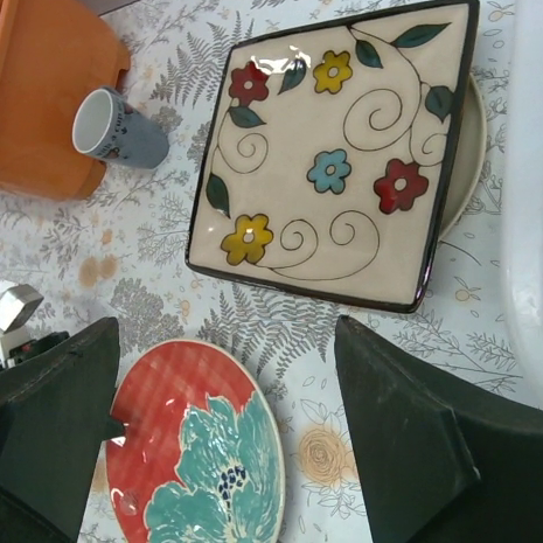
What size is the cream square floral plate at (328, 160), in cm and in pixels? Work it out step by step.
True size: about 21.2 cm
Opposite edges: (301, 293), (357, 17)
Apparent size = sqrt((357 - 301)^2 + (293 - 17)^2) = 282 px
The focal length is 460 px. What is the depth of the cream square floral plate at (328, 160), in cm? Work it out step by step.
Depth = focal length * true size / apparent size = 460 * 21.2 / 282 = 34.6 cm
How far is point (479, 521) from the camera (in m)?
0.07
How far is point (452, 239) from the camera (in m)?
0.32
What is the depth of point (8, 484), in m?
0.08
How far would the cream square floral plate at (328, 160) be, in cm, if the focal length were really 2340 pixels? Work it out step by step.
Depth = focal length * true size / apparent size = 2340 * 21.2 / 282 = 175.9 cm
